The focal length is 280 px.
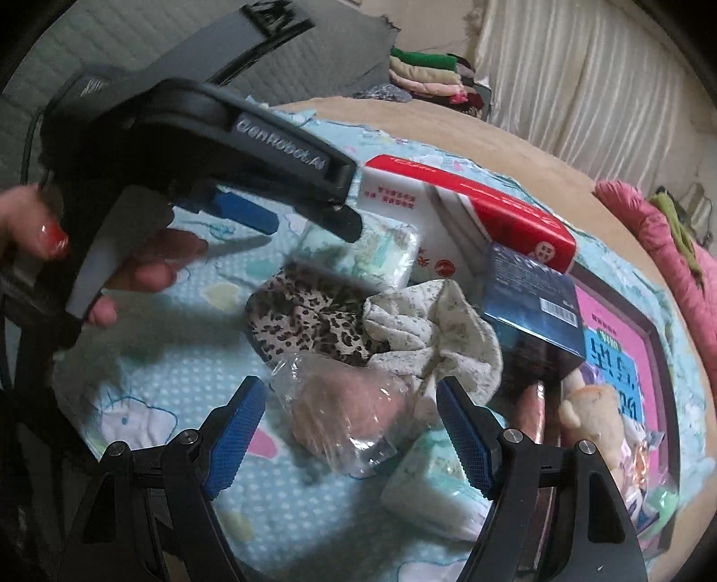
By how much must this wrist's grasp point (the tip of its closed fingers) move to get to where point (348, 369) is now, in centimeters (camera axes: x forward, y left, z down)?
(0.8, 0.4, -0.5)

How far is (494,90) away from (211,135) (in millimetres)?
2844

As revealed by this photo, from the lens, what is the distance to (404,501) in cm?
9.5

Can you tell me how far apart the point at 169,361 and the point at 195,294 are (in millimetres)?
57

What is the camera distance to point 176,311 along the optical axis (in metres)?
0.164

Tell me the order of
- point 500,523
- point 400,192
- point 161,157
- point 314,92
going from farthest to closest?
point 314,92
point 400,192
point 161,157
point 500,523

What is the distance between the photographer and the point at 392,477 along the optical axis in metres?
0.106

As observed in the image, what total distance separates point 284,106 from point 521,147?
1005 millimetres

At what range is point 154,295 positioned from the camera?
0.168m

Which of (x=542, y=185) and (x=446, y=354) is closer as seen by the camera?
(x=446, y=354)

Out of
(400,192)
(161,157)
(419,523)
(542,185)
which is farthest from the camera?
(542,185)

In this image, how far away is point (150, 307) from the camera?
0.161m

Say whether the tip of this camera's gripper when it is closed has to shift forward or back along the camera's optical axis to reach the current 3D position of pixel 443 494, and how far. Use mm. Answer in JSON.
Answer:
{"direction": "back", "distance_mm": 34}

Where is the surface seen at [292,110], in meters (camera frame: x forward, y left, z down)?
(0.596, 0.165, -0.527)

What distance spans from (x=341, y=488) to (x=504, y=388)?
0.111m

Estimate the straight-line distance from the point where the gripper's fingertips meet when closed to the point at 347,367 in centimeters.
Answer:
1.3

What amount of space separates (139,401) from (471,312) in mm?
195

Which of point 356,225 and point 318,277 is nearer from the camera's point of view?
point 356,225

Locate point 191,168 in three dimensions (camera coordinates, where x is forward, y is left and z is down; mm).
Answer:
(75, 56, -48)

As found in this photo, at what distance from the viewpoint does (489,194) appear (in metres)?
0.180

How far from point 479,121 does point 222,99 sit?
1.640m

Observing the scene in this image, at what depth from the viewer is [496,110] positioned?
1.828m

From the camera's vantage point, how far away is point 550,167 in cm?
79.3

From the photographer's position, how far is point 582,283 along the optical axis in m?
0.244

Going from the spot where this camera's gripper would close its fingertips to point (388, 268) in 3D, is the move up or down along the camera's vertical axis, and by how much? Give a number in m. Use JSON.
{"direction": "up", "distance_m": 0.060}

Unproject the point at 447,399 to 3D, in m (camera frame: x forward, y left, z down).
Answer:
(0.102, -0.037, 0.037)
